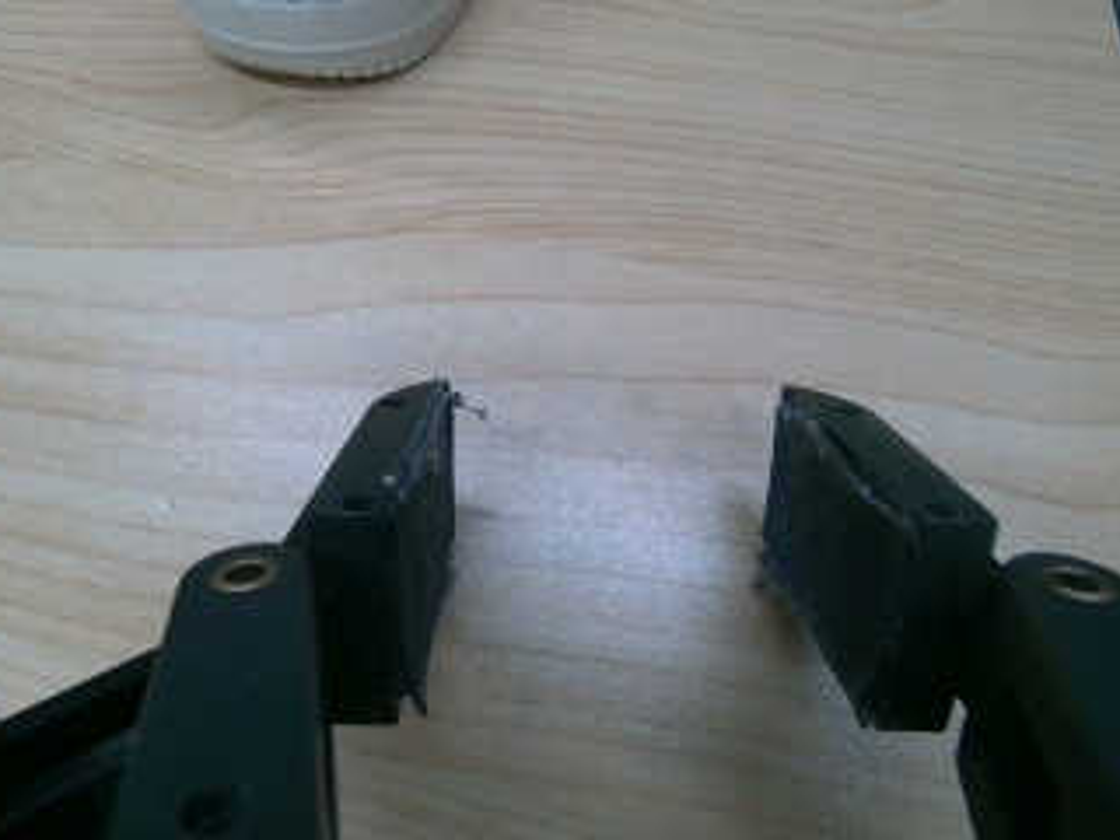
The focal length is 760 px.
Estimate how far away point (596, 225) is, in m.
0.14
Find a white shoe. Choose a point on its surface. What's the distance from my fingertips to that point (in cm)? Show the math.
Where the fingertips would meet: pixel (612, 463), depth ~ 11.2 cm
White shoe: pixel (337, 40), depth ~ 15.0 cm
Forward = object depth - fingertip depth = 15.0 - 11.2 = 3.8 cm
Right of the fingertips ~ -5.1 cm
Down from the fingertips ~ -8.2 cm
Straight-line distance = sqrt(forward**2 + right**2 + down**2) = sqrt(3.8**2 + (-5.1)**2 + (-8.2)**2) = 10.4 cm
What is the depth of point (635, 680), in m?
0.10
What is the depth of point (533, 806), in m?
0.09
